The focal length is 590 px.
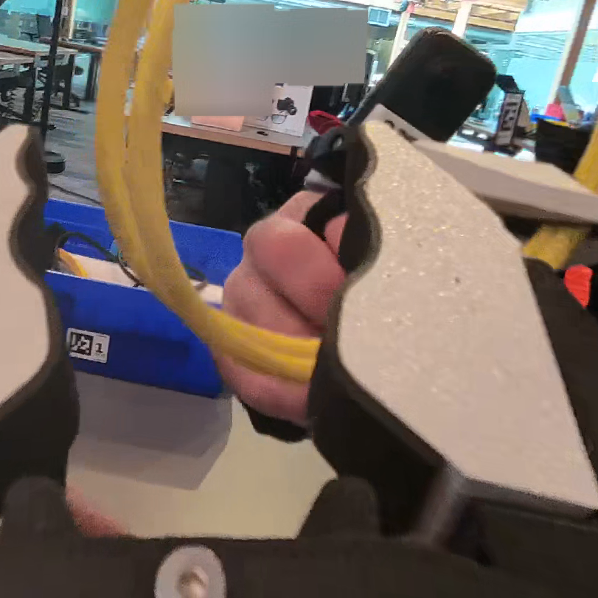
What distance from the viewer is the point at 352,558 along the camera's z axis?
58 mm

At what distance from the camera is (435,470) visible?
70mm

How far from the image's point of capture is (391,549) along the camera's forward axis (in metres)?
0.06

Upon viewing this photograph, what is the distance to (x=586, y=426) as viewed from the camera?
3.02 inches

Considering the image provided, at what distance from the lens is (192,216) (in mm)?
3061

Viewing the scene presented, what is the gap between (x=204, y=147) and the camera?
6.336 feet

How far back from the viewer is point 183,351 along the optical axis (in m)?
0.57

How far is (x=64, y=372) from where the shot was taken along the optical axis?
7.2 centimetres
